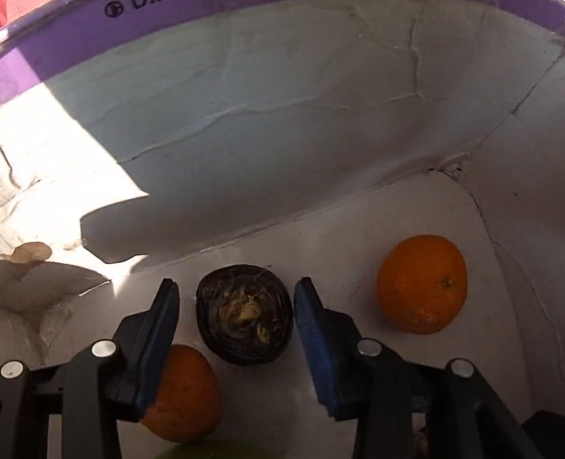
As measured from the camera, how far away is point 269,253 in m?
0.138

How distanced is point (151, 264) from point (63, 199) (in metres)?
0.062

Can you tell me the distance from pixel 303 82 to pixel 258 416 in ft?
0.411

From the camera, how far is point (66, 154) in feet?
0.192

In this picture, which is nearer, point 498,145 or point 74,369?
point 74,369

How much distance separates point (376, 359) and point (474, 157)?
11.9 cm

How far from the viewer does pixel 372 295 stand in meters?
0.138

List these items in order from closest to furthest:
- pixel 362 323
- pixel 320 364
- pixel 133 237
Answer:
pixel 320 364 → pixel 133 237 → pixel 362 323

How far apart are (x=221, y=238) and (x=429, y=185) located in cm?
10.7

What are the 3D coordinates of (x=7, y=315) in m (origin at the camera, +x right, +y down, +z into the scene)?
(-0.114, 0.040, 0.096)

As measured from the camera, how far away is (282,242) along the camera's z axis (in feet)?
0.459

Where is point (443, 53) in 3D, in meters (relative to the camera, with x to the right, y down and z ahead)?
(0.048, -0.049, 0.074)

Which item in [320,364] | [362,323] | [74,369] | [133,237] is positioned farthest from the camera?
[362,323]

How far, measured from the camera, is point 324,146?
0.330 ft

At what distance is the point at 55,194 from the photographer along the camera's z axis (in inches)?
2.68

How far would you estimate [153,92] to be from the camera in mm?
56

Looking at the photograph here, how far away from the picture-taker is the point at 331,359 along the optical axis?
0.077 m

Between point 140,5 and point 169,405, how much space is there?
10.4 cm

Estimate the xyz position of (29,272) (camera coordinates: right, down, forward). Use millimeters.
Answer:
(-91, 18, 90)

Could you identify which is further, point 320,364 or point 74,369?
point 320,364

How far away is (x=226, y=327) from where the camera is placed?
107mm

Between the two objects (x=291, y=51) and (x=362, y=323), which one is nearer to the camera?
(x=291, y=51)
